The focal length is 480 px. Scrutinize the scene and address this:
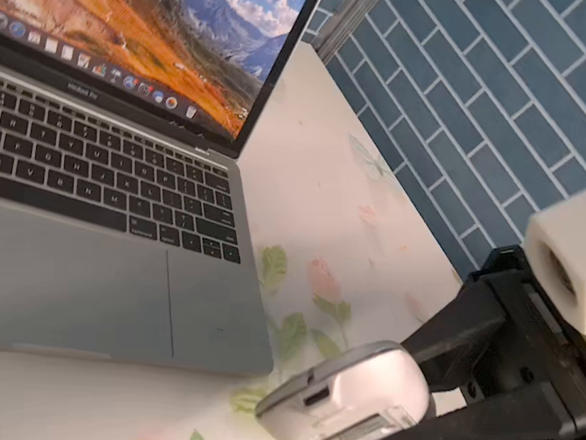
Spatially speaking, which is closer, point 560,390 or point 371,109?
point 560,390

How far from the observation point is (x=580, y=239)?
15.0 centimetres

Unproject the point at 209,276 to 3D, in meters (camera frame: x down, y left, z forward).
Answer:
(0.042, 0.064, 0.371)

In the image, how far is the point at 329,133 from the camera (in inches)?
26.28

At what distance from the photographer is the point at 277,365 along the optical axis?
37.3 cm

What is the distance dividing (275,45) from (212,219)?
0.157m

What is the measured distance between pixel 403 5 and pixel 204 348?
64.7cm

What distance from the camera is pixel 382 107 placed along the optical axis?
806 millimetres

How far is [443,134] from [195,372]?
0.565 metres

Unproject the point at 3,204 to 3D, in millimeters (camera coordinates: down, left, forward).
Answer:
(-9, 178, 299)

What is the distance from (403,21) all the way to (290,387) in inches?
28.00

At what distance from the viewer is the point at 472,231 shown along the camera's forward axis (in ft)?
2.385

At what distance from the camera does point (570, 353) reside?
0.185 meters

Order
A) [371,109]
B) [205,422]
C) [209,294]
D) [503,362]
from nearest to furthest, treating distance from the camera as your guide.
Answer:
[503,362], [205,422], [209,294], [371,109]

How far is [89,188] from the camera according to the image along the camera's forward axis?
1.136 feet

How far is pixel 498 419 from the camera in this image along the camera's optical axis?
18.3 centimetres

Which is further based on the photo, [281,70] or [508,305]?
[281,70]

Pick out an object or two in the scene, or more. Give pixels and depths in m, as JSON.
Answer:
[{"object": "flat oval silver-grey mouse", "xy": [339, 399], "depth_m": 0.172}]
